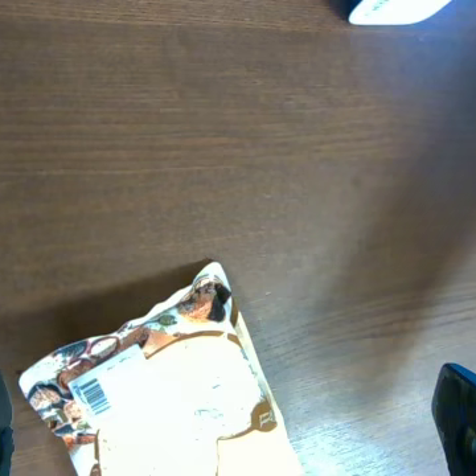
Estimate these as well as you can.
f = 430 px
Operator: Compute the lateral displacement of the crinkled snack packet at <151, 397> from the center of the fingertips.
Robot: Left 5.0 cm.
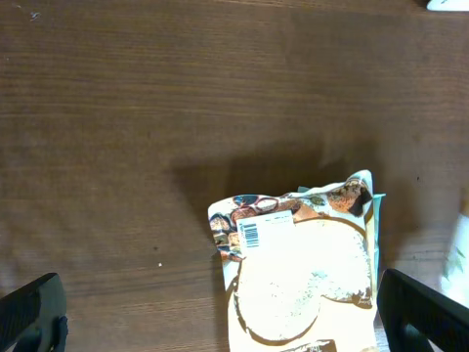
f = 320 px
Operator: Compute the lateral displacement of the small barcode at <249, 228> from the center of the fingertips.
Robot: Right 2.3 cm.
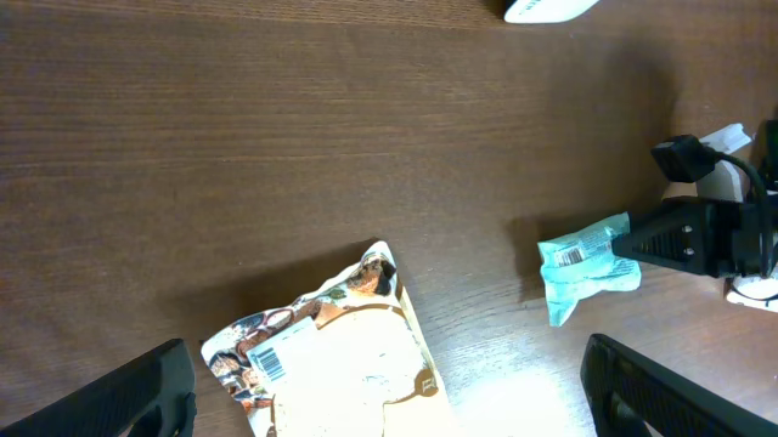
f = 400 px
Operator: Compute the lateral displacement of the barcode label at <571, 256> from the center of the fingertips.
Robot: Right 16.9 cm.
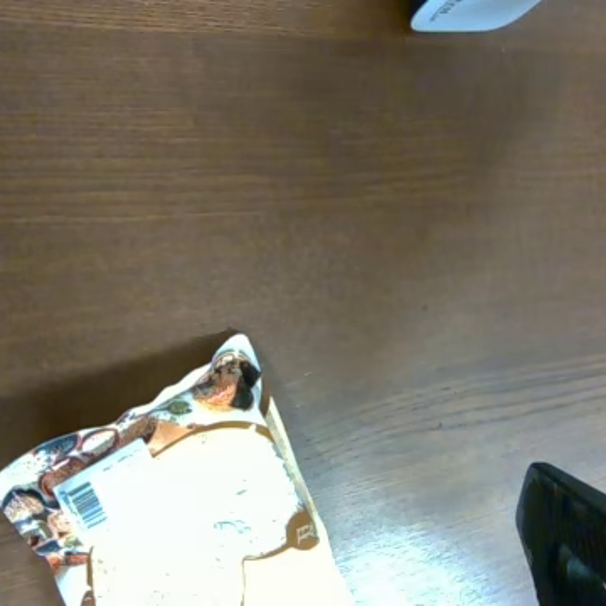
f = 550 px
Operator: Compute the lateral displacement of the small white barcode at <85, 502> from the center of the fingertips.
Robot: Left 8.4 cm.
